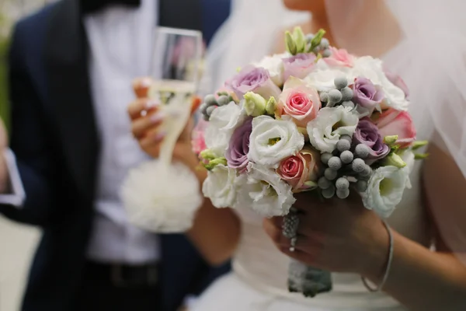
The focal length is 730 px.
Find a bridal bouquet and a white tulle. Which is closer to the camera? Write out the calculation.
Bridal bouquet: at (308, 131), depth ≈ 65.6 cm
White tulle: at (161, 197), depth ≈ 87.3 cm
Compare the depths: 65.6 < 87.3
Answer: bridal bouquet
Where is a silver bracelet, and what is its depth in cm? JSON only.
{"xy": [387, 263], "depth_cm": 74.5}
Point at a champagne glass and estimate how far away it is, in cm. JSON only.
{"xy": [175, 80], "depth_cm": 89.7}
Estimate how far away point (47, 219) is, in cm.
114.2
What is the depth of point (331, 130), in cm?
65.7
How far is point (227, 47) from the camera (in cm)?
95.8
